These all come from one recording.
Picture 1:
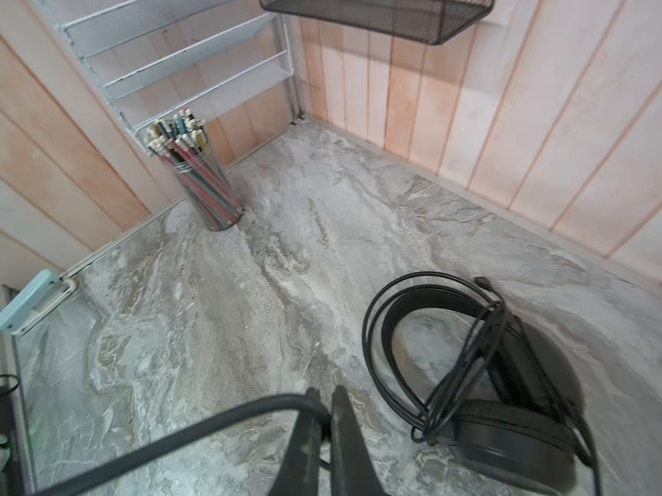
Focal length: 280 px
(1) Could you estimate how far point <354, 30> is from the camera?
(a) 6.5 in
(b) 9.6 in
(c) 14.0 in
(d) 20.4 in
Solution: d
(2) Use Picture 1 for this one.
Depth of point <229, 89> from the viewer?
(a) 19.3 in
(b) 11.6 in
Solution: a
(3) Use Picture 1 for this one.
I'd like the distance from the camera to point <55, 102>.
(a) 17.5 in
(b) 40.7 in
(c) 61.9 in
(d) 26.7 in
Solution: a
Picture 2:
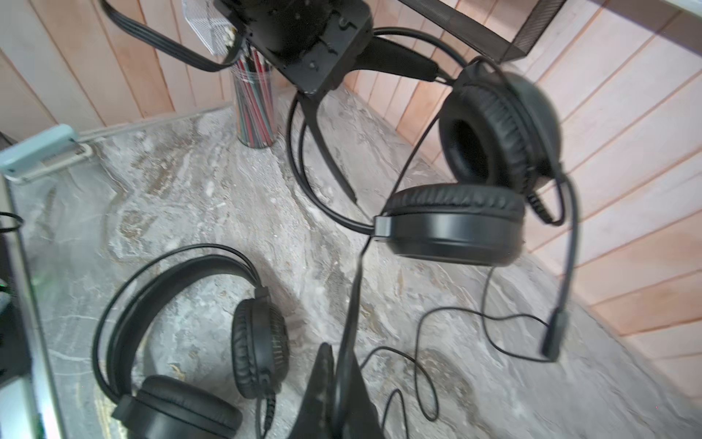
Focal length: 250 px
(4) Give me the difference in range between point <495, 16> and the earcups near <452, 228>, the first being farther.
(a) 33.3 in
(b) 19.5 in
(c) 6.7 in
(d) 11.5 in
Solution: d
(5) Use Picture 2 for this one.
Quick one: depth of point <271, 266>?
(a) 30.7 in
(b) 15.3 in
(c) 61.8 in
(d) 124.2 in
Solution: b
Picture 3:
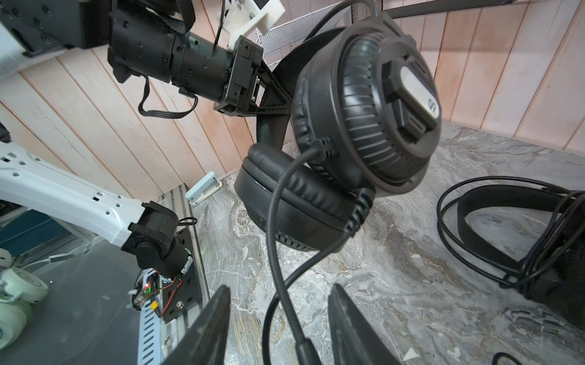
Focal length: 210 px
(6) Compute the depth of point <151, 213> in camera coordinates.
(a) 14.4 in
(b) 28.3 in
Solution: a
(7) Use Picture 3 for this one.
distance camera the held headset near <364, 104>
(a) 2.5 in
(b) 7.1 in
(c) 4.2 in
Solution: c
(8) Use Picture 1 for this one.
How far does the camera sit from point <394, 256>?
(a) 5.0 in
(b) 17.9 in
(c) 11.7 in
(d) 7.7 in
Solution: b
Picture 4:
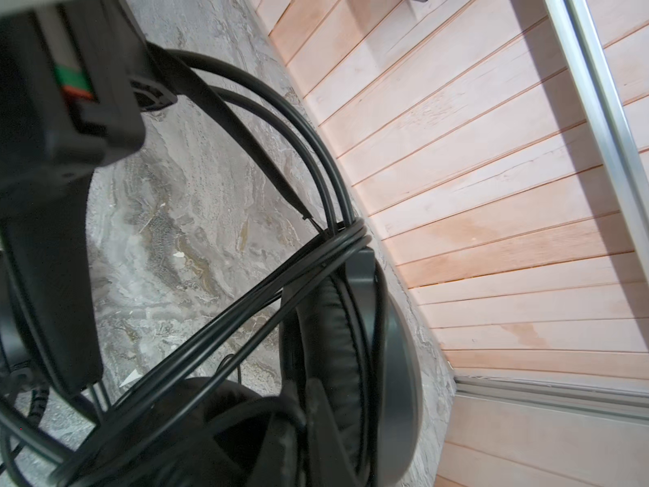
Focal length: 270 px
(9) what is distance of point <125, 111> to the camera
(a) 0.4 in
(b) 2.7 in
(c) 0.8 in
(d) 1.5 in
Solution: b
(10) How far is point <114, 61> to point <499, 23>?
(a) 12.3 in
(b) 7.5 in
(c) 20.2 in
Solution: c
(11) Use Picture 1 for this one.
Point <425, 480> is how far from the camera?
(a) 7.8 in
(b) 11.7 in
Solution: b
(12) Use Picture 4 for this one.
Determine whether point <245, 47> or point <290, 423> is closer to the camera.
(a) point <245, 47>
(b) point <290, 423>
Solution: b
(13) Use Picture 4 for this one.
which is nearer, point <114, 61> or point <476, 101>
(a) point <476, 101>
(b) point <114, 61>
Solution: b
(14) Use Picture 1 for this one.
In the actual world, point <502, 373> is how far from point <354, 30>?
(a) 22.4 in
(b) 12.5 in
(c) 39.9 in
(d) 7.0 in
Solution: a
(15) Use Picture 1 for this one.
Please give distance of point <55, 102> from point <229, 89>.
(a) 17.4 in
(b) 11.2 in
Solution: b
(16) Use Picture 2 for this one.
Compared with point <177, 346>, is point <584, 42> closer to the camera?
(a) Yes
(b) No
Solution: b
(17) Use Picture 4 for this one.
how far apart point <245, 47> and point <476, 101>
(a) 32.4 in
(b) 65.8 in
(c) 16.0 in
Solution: c
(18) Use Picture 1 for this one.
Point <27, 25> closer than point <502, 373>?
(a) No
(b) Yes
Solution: a
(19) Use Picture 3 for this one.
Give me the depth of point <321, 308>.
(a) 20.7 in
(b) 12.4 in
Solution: b
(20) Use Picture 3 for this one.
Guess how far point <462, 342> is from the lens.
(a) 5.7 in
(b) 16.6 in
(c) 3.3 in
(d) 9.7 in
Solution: d
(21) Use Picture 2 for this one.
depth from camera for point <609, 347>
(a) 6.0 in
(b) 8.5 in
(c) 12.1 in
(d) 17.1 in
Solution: d
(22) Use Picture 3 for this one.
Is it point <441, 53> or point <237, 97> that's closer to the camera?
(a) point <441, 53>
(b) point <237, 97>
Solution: b
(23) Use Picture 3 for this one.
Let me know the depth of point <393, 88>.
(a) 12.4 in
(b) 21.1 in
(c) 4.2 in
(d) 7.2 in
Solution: c
